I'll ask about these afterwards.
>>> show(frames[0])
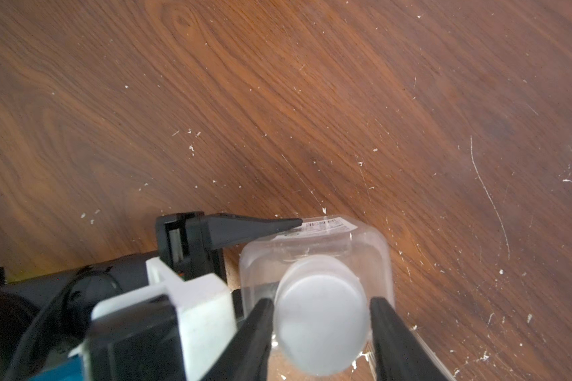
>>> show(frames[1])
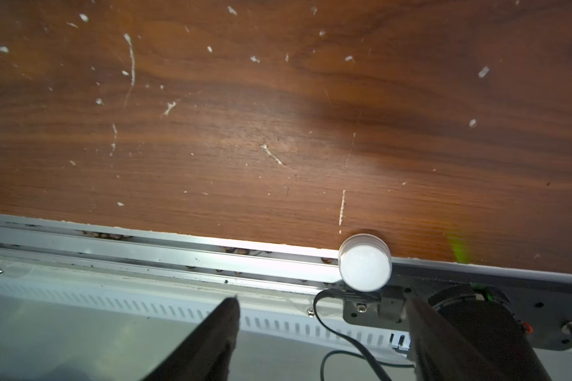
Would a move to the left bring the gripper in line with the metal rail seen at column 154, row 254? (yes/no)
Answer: Yes
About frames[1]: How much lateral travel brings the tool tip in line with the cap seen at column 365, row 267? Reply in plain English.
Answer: About 3.9 cm right.
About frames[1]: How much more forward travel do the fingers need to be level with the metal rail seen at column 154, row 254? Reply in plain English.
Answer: Something like 9.6 cm.
